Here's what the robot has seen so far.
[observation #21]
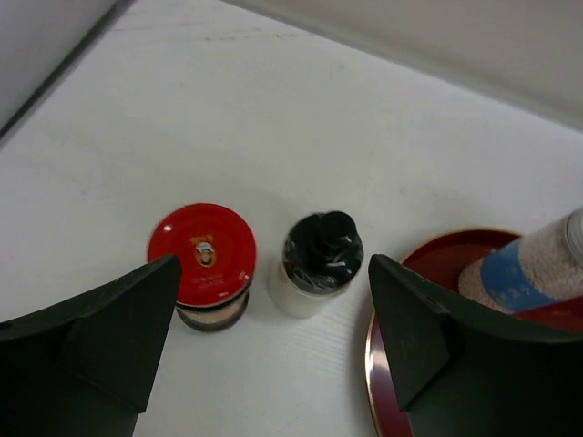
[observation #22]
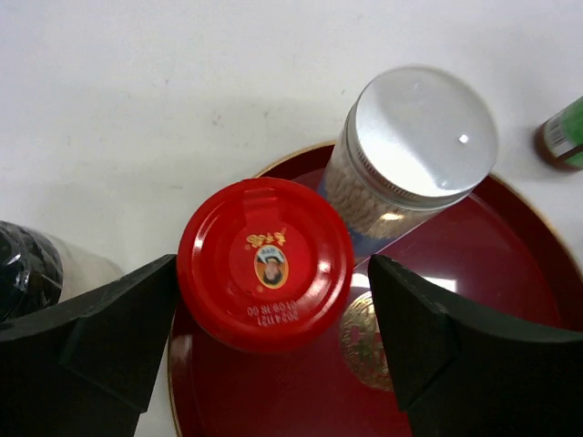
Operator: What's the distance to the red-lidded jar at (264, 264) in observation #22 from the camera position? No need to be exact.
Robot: 131 millimetres
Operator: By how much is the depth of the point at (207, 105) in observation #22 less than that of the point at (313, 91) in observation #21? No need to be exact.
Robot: 160 millimetres
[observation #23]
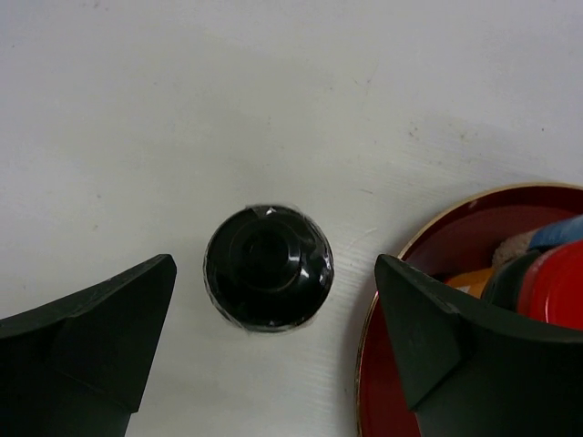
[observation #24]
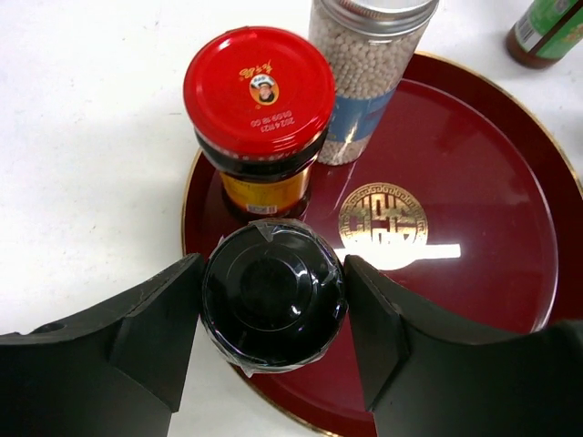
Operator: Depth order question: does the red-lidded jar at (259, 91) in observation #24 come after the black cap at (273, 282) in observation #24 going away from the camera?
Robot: yep
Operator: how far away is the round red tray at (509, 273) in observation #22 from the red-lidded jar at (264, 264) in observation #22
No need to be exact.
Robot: 238 millimetres
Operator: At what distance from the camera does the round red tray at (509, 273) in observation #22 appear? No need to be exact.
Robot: 278 millimetres
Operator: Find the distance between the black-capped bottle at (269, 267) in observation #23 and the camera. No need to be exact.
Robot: 120 millimetres
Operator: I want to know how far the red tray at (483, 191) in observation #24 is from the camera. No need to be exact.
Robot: 289 millimetres
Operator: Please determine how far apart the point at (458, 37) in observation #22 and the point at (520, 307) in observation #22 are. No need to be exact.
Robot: 259 millimetres
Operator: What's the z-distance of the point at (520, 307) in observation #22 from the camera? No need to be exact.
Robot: 271 millimetres
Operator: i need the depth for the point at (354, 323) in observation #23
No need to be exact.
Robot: 256 millimetres
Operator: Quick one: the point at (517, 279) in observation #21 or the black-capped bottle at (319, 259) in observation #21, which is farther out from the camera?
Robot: the point at (517, 279) in observation #21
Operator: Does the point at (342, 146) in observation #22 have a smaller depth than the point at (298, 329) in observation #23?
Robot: yep
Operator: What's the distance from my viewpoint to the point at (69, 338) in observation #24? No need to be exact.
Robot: 65 millimetres
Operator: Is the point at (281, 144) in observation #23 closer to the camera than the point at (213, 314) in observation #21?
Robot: nope
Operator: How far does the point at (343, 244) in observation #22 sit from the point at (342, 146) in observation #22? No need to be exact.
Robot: 42 millimetres
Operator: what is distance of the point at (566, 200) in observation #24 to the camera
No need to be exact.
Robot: 273 millimetres
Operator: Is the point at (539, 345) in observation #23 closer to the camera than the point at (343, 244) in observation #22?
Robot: yep
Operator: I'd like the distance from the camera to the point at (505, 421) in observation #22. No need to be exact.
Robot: 62 millimetres
